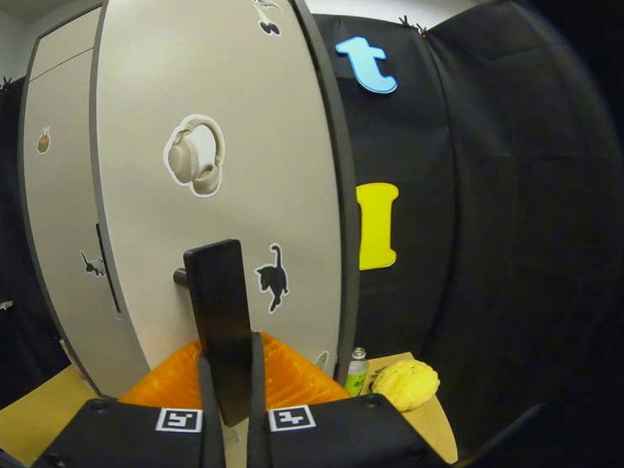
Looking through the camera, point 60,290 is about 198 millimetres away.
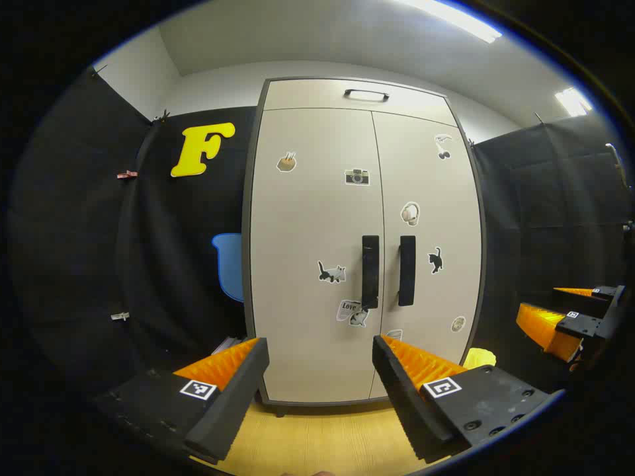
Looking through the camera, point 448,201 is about 407 millimetres away.
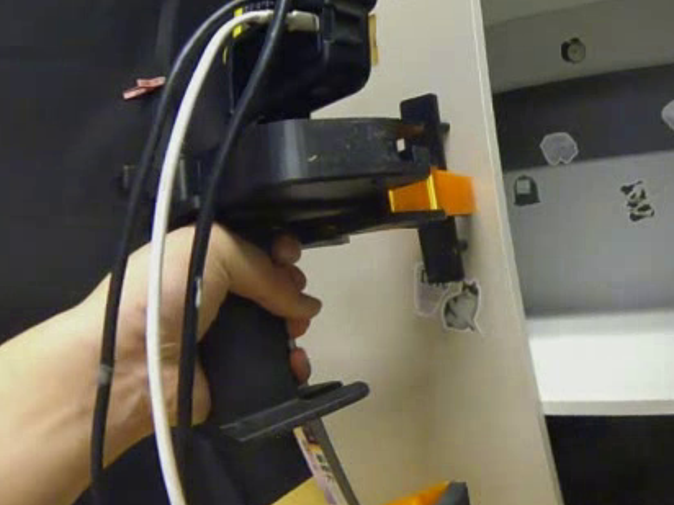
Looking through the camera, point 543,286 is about 677 millimetres away.
